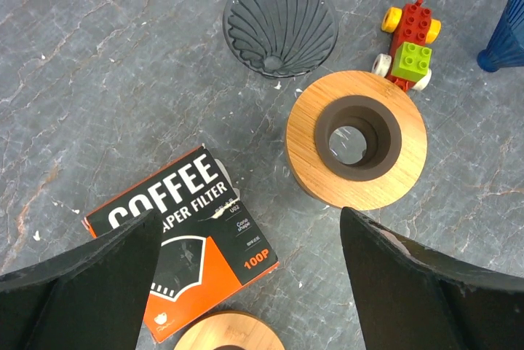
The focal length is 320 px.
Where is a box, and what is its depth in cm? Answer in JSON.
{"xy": [217, 255], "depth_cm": 28.7}
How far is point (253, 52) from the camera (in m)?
0.340
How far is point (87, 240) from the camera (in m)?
0.337
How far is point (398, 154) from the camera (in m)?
0.215
